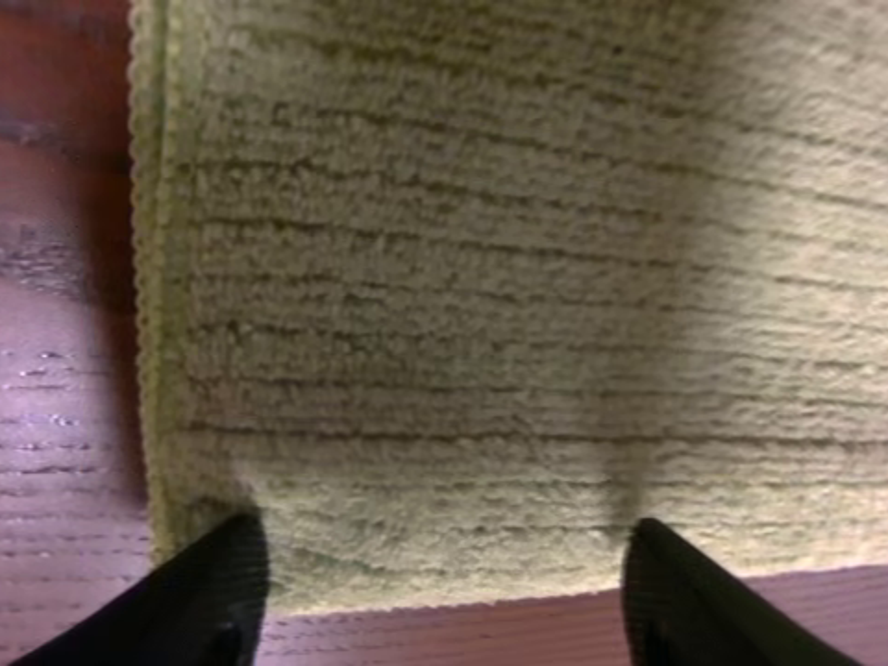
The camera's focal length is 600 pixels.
Query: How far to the left or right of where the gripper is pointing is the cloth at 579,252? Measure in cm. Reply in plain English.
Result: Estimate: 2.3 centimeters to the right.
Query: Given the wrist camera frame, should the end effector be moved up or down to point directly at the cloth at 579,252? Reply in plain English.
Result: It has to go up to point at the cloth at 579,252.
Query: How far does the hand have to reach forward to get level with the cloth at 579,252? Measure in cm. Reply in plain English.
Result: Looks like 1.9 centimeters.
